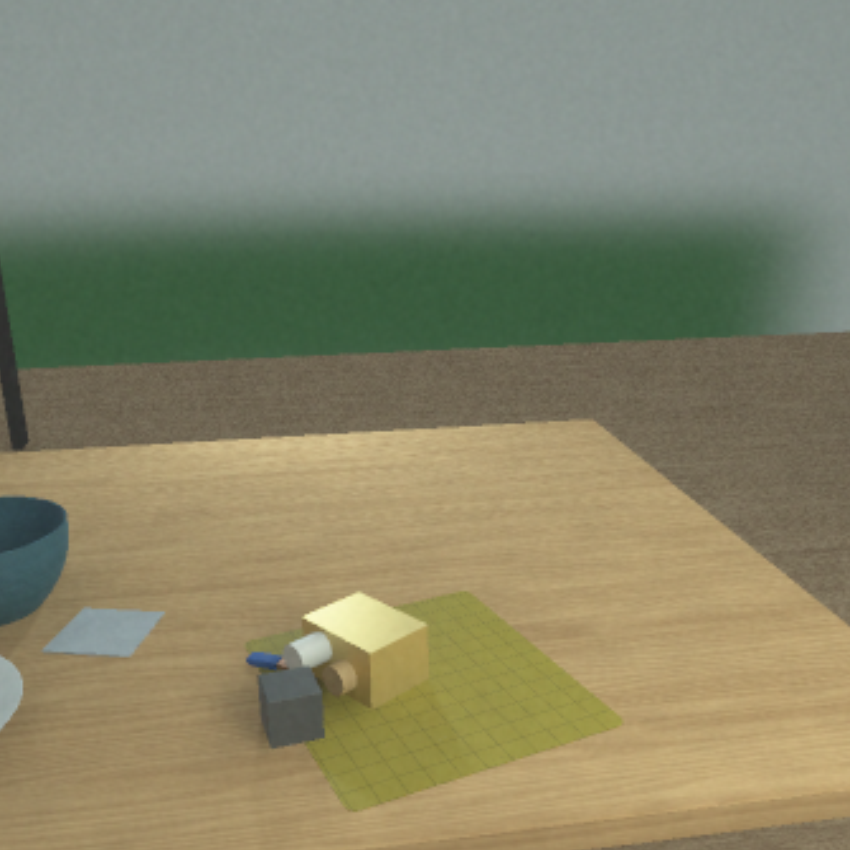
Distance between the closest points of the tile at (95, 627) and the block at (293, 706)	18 cm
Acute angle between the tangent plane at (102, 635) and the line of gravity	90 degrees
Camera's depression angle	16 degrees
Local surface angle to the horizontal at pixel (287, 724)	90 degrees
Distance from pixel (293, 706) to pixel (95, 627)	31 cm
